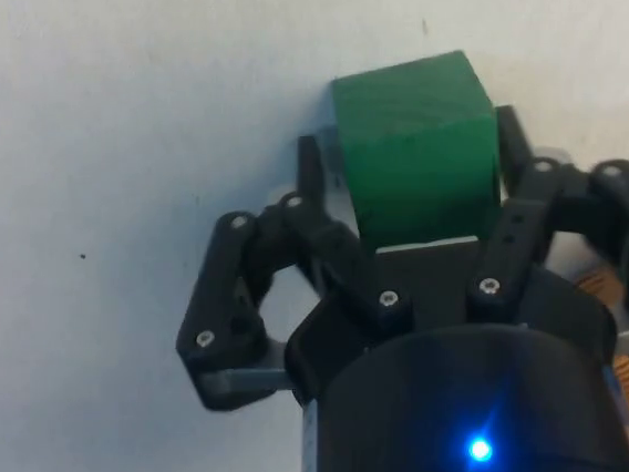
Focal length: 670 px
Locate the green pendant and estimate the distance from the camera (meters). not visible
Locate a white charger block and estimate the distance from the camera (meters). not in this picture
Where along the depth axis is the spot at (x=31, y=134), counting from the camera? 0.257 m
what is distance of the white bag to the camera not found
